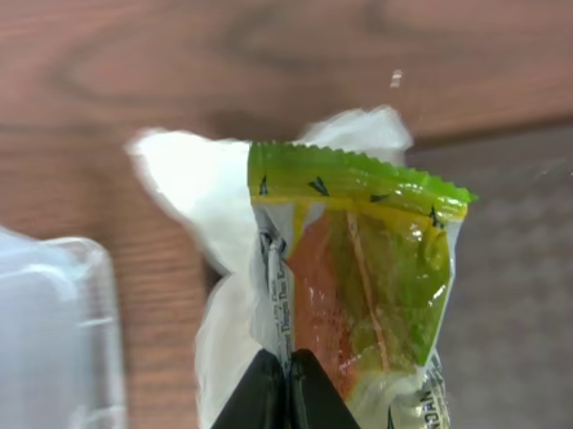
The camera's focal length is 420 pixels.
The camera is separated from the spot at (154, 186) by 0.248 m.
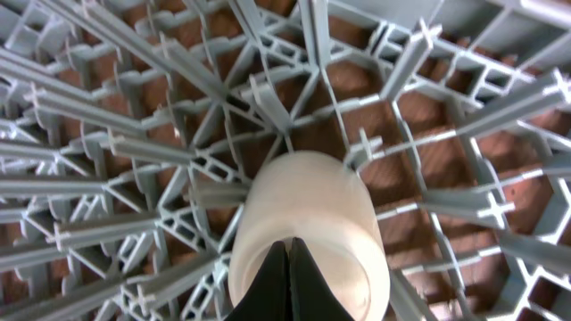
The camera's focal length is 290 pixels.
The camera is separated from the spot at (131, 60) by 0.238 m.
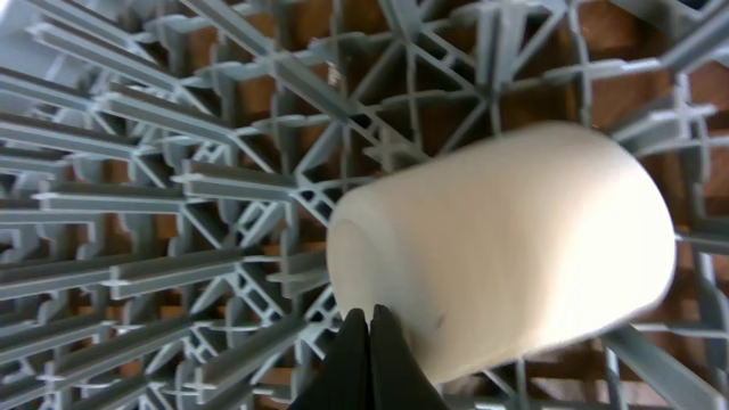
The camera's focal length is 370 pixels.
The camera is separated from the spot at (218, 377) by 0.134 m.
